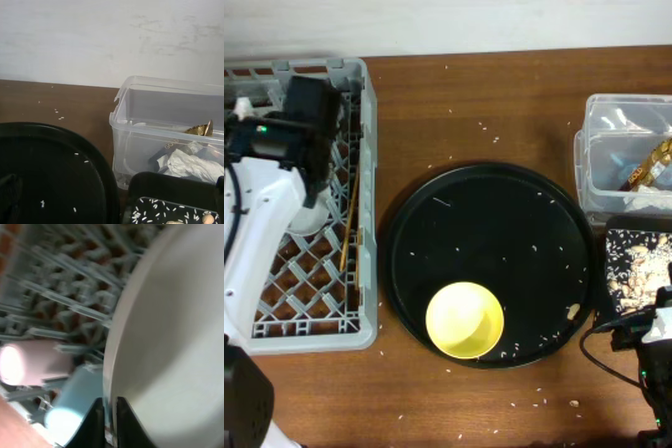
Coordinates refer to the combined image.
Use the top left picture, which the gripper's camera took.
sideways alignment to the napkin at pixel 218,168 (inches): right: 5
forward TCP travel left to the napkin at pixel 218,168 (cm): 15
